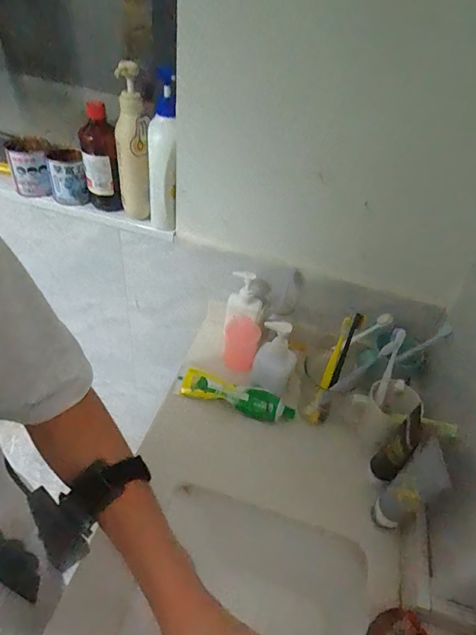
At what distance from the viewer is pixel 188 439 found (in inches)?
23.63

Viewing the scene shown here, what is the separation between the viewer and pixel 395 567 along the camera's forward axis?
1.618ft

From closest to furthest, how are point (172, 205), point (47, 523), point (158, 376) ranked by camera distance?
point (47, 523), point (172, 205), point (158, 376)

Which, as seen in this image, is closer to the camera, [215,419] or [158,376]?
[215,419]

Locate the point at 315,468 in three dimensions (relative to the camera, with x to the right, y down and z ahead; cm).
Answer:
(11.5, 22.4, 57.2)

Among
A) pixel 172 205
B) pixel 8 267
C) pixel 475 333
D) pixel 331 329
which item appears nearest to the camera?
pixel 8 267

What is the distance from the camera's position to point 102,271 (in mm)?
813

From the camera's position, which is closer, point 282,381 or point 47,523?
point 47,523

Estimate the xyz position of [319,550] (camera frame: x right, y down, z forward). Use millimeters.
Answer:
(111, 316, 521)

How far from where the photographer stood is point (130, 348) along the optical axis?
3.011 feet

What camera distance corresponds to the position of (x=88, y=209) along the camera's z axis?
727mm

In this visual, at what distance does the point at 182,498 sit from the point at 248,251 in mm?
415

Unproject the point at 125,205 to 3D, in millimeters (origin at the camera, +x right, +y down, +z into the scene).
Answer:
(-206, -204, 703)

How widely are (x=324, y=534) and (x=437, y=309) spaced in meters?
0.388

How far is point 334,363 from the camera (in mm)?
625

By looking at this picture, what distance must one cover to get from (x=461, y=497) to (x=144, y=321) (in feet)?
2.187

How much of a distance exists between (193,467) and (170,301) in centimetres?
36.4

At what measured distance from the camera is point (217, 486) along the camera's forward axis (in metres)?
0.553

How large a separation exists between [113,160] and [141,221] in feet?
0.359

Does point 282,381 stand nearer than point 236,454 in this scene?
No

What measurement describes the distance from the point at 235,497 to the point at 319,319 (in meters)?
0.358

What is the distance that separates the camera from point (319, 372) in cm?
63.8

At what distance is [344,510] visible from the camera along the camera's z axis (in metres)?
0.535
